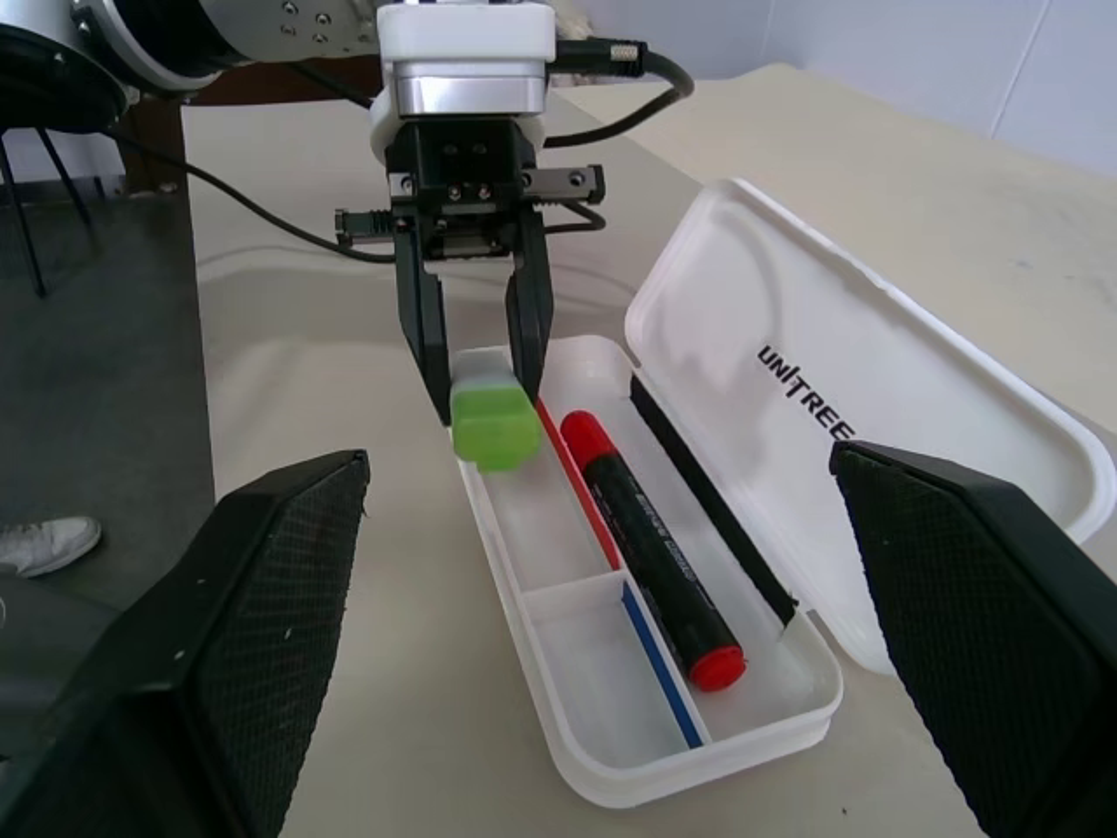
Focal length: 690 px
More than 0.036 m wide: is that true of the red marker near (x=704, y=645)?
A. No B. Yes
A
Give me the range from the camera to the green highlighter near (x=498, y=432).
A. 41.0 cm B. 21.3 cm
B
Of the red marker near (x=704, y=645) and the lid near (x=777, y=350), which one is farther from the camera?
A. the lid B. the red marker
A
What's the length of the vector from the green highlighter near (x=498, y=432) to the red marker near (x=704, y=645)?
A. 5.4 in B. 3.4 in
B
